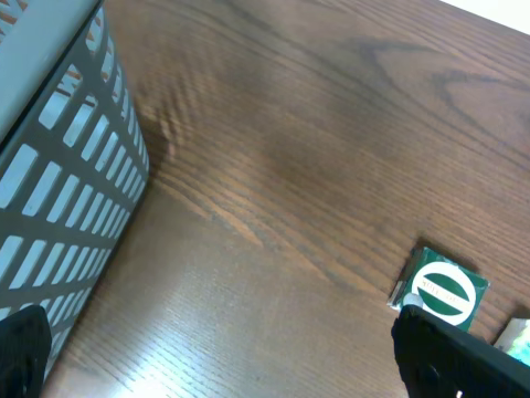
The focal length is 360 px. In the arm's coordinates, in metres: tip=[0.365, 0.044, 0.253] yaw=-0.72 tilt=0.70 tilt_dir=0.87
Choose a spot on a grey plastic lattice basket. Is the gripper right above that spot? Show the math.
Grey plastic lattice basket: at (28, 189)
Spot straight below the gripper: (220, 298)
Error right in the image ≈ -0.080 m
Error up in the image ≈ 0.049 m
Image right, in the arm's axes = (cos(yaw), sin(yaw)) = (cos(-0.72), sin(-0.72)) = (0.752, -0.659)
Image up, in the arm's axes = (-sin(yaw), cos(yaw)) = (0.659, 0.752)
Move = error right * image right + error up * image up = -0.080 * (0.752, -0.659) + 0.049 * (0.659, 0.752) = (-0.028, 0.090) m
Target = tip + move = (0.365, 0.044) + (-0.028, 0.090) = (0.337, 0.134) m
Distance to move = sqrt((-0.028)^2 + 0.090^2) = 0.094 m
Lined up (within 0.02 m)? 0.094 >= 0.02, so no
